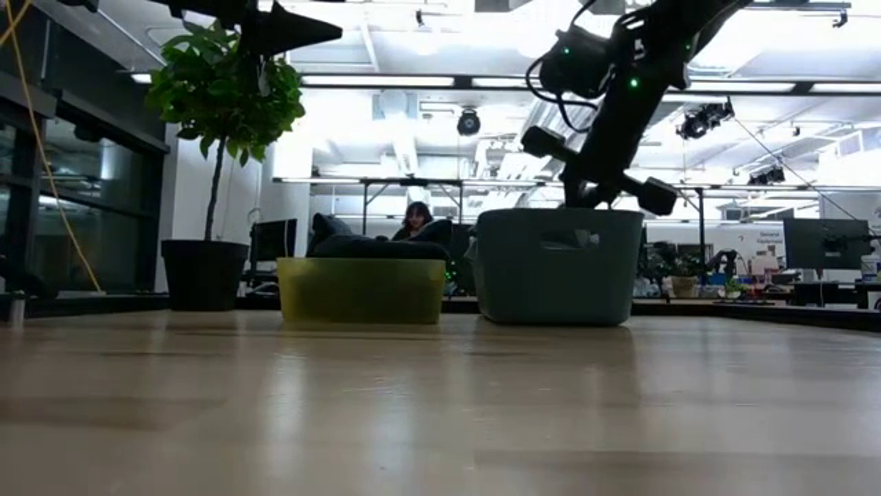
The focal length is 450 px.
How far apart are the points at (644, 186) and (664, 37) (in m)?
0.153
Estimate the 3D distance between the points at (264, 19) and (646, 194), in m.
0.434
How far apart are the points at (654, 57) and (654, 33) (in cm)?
3.9
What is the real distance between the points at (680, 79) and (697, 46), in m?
0.064
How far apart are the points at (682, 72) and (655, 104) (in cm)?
3.8
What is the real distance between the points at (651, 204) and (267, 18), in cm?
44.2
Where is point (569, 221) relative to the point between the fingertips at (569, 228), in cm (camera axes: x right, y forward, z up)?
-0.4, -1.4, 0.8
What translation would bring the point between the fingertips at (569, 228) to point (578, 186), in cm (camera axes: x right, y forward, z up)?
-0.3, -5.0, 4.8
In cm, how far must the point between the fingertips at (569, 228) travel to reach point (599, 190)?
7.2
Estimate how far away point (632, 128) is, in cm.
48.7
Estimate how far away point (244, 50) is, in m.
0.447
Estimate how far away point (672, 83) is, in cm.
45.5
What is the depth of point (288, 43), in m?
0.434
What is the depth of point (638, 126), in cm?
48.7
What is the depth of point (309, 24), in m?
0.439
